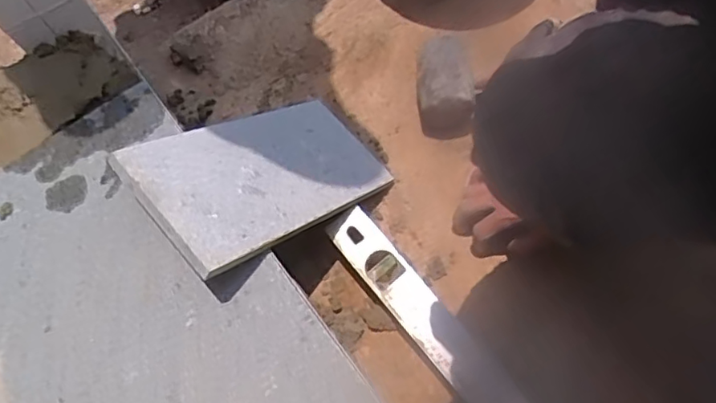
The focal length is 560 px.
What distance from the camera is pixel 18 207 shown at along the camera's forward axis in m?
0.569

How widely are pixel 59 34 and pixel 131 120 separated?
0.172 meters

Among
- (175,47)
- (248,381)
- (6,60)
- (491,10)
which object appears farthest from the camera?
(6,60)

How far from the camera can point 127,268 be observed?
0.542 m

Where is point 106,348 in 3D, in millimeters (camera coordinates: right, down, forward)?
(-231, 135, 516)

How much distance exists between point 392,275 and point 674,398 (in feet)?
1.049

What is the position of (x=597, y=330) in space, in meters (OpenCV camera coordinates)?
(0.271, 0.146, 0.638)

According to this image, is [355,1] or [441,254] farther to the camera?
[355,1]

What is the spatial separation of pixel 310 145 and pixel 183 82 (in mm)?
236

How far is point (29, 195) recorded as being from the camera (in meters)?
0.574

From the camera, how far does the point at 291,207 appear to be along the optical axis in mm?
578

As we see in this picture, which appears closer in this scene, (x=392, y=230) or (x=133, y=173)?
(x=133, y=173)

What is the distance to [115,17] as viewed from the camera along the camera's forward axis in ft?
3.325

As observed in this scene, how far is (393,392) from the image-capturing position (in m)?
0.621

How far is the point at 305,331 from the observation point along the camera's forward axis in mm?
515

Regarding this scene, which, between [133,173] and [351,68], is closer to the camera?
[133,173]

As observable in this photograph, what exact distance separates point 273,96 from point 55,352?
409mm

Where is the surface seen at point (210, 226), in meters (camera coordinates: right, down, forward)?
(-0.134, 0.023, 0.511)

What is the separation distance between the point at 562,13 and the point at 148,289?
0.661 meters

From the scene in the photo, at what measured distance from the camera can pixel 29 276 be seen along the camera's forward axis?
0.543 meters

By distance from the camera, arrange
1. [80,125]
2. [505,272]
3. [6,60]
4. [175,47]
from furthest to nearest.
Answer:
1. [6,60]
2. [175,47]
3. [505,272]
4. [80,125]

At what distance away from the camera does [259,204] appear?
560 mm

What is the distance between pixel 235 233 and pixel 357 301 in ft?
0.662
